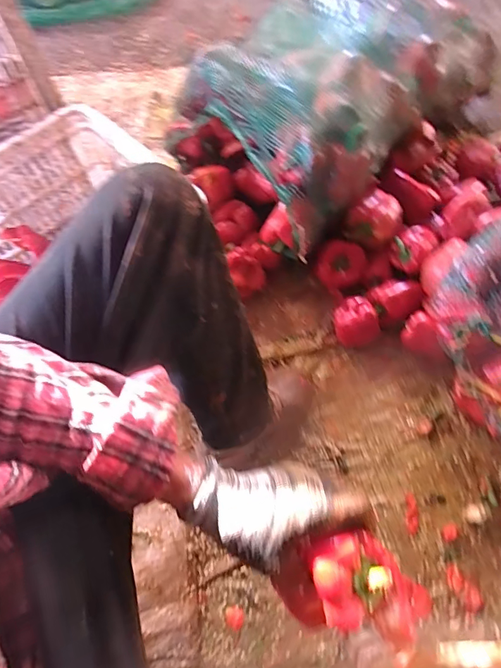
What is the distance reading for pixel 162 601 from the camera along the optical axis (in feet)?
2.238

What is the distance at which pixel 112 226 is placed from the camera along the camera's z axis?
0.379m

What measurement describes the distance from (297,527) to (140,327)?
0.213 metres

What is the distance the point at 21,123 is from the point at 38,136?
68mm

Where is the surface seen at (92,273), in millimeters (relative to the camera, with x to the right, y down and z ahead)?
(-135, -52, 372)

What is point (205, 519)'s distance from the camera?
0.329m

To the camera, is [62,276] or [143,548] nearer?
[62,276]

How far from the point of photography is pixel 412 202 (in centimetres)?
94.3

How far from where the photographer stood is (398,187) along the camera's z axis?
0.945 metres

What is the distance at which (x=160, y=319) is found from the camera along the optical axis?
408 mm

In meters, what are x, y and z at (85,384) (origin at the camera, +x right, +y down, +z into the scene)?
(-0.129, 0.040, 0.340)

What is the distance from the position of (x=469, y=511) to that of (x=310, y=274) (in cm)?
53.5

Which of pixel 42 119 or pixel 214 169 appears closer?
pixel 42 119

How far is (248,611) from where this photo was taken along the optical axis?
67.9 cm

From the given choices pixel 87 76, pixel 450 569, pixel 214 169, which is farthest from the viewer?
pixel 87 76

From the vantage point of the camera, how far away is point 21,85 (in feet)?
2.495

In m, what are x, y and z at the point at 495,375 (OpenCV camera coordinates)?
(0.383, 0.065, 0.681)

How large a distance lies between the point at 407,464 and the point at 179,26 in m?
1.573

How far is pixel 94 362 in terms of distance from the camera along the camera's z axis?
0.363m

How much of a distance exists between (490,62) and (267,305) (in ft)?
2.741

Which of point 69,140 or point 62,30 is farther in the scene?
point 62,30

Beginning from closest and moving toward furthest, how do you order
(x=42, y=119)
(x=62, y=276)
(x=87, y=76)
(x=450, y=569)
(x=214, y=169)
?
(x=62, y=276), (x=450, y=569), (x=42, y=119), (x=214, y=169), (x=87, y=76)

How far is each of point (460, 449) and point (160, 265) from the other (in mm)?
642
